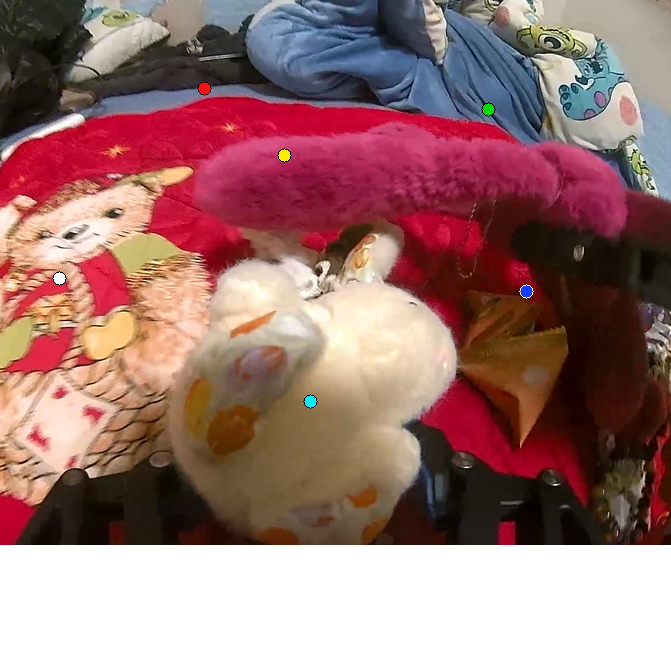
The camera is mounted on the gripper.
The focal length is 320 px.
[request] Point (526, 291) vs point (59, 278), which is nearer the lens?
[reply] point (59, 278)
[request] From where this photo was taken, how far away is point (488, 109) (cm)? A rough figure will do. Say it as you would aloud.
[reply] fifty-nine centimetres
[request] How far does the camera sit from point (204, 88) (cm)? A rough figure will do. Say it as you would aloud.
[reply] fifty-six centimetres
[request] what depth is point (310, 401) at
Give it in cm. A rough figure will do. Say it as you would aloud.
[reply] seven centimetres
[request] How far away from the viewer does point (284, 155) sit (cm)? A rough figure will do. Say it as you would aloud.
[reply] eleven centimetres
